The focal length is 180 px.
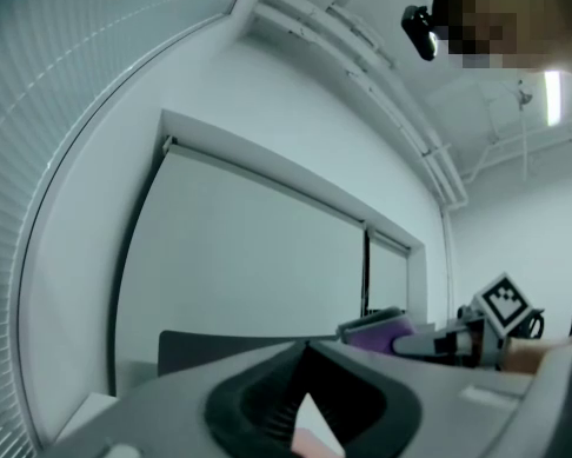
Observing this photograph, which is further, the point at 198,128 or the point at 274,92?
the point at 274,92

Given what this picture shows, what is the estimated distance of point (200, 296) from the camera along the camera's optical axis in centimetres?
66.9

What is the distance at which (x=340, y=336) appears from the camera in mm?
237

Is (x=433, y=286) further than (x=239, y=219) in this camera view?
Yes

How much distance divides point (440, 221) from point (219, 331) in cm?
301.3

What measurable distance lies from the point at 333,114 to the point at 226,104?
891mm

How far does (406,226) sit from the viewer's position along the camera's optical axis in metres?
1.429

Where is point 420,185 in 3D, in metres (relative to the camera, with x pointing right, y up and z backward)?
(1.755, 0.629, -1.981)

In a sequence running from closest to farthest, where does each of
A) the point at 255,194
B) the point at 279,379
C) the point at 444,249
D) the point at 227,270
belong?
the point at 279,379 < the point at 227,270 < the point at 255,194 < the point at 444,249

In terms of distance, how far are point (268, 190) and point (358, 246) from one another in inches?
30.49

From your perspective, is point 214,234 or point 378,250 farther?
point 378,250

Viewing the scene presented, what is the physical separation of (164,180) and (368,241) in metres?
1.409

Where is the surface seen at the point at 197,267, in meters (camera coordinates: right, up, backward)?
(-0.376, -0.156, -0.696)

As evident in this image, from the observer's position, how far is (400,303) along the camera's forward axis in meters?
1.403

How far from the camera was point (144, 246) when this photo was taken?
0.610 meters

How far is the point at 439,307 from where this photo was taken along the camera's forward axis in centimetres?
148.2

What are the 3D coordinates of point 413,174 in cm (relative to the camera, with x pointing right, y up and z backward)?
(160.3, 73.9, -193.7)

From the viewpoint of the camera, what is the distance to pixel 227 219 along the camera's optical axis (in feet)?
2.711

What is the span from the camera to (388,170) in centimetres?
155.4

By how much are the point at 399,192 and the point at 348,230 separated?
0.797 m

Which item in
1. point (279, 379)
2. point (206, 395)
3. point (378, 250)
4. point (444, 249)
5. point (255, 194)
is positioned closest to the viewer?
point (206, 395)

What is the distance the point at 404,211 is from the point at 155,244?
1.867 meters

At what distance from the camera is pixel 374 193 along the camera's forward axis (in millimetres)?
1292
